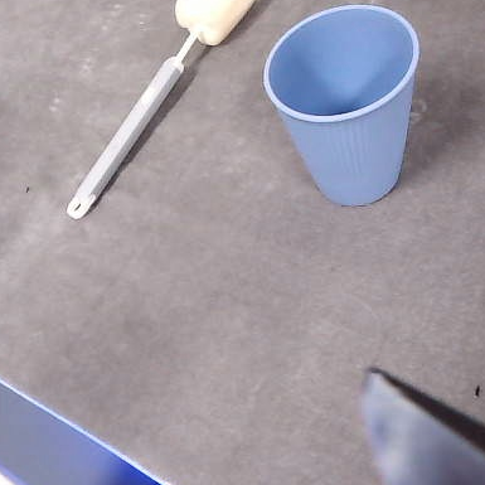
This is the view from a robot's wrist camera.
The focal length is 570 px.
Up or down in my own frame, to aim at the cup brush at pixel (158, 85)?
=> The gripper, to aim squarely at the cup brush at pixel (158, 85), must move in the image up.
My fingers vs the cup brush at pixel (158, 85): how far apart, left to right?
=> The lateral offset of the cup brush at pixel (158, 85) from the gripper fingertips is 0.7 inches left.
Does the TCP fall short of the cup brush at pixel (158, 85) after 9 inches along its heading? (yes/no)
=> yes
